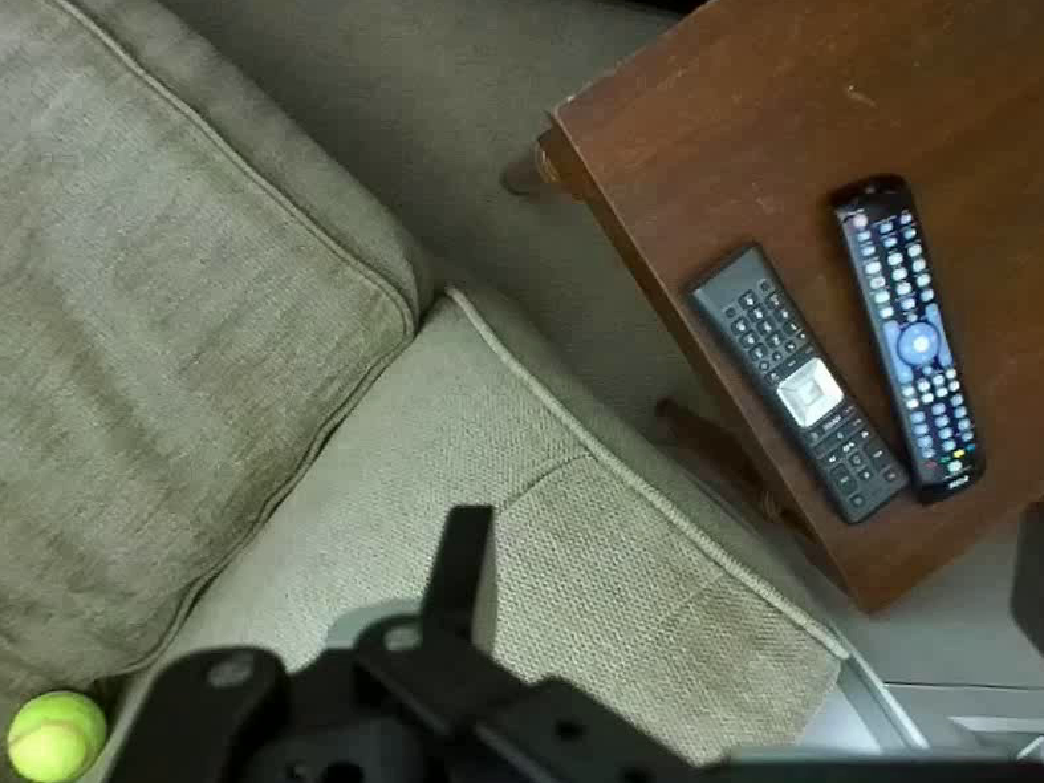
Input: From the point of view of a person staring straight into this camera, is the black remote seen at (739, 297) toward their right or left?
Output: left
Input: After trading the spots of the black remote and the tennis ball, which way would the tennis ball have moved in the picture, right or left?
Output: right
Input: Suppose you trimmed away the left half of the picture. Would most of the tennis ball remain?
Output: no
